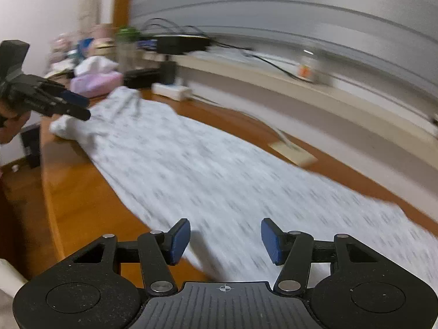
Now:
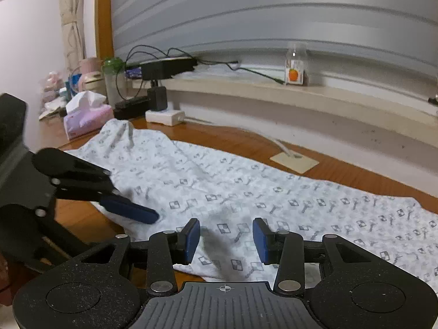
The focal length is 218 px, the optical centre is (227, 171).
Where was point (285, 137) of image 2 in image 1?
[286, 128]
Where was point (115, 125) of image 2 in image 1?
[124, 93]
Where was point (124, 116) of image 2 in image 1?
[133, 85]
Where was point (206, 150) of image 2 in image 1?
[210, 129]
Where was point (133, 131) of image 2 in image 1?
[141, 101]
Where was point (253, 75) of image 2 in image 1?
[265, 64]
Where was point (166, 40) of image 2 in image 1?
[184, 17]
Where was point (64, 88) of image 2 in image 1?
[74, 51]
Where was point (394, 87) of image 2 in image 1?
[398, 100]
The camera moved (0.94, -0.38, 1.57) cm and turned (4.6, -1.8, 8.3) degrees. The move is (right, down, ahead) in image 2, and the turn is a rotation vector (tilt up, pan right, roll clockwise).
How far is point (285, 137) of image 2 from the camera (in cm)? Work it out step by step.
In image 1: (286, 128)
Lens distortion: small
With the camera's turn undone = (286, 128) rotated by (-4.6, 1.8, -8.3) degrees = (287, 137)
Parallax in x = 287 − 285 = 2 px, too small to triangulate
Depth by eye ≈ 40.7 cm
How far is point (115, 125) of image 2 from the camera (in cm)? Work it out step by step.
In image 1: (124, 93)
Lens distortion: too large to triangulate
Depth by eye ≈ 41.6 cm
